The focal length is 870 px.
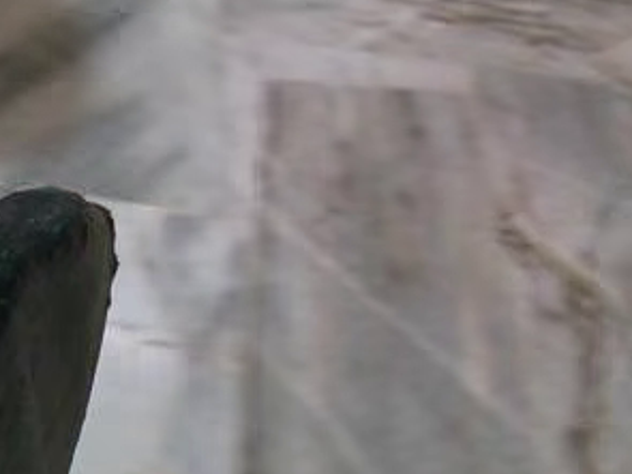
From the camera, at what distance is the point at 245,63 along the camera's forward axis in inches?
47.68

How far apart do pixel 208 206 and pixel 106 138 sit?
165 mm

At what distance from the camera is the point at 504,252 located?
1.071 m

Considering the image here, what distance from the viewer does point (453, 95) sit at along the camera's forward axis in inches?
48.68

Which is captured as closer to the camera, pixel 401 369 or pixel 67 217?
pixel 67 217

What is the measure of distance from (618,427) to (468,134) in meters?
0.438

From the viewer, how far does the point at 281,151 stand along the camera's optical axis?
1.117 meters

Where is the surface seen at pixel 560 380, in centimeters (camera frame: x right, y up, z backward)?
(27.1, -15.8, -97.5)

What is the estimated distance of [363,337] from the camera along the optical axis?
96.6cm

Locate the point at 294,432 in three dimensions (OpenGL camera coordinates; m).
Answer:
(-0.021, -0.195, -0.894)

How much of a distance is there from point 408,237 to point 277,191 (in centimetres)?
16.9

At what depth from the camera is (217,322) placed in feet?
3.116

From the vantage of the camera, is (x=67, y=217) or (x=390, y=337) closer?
(x=67, y=217)

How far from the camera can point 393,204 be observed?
109.0 cm

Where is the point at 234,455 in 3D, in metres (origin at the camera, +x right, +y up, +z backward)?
(-0.080, -0.213, -0.871)

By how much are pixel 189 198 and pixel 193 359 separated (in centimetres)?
21.5

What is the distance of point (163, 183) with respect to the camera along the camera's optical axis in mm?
1055

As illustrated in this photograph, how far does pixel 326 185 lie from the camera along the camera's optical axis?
3.585 ft

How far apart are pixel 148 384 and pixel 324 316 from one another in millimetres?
205

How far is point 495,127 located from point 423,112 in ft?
0.344
